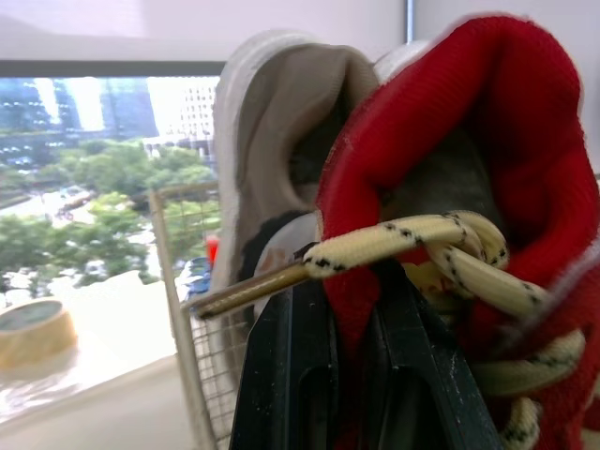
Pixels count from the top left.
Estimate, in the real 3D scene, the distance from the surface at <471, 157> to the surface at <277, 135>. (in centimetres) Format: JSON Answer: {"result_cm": 9.1}
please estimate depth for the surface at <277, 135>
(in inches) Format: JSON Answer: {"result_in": 6.2}
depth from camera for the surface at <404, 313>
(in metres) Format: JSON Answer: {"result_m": 0.064}
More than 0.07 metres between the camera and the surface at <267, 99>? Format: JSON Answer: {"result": true}
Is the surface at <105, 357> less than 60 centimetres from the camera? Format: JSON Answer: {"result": true}
